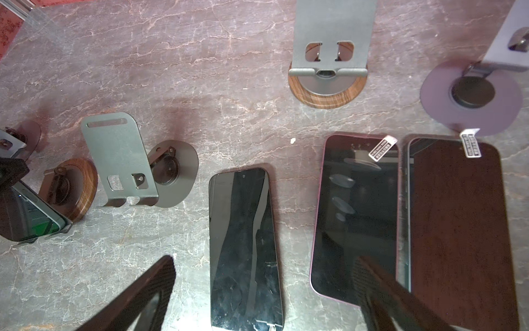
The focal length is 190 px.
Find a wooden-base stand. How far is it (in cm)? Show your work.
Position in the image: (83, 189)
Edges: (50, 169), (93, 199)
Apparent size = sqrt((93 - 50)^2 + (199 - 169)^2) = 52 px
True size ≈ 7.1 cm
Distance = focal length * true size / apparent size = 190 * 7.1 / 52 = 25.9 cm
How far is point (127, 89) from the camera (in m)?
0.303
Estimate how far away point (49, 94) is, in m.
0.340
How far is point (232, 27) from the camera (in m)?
0.295
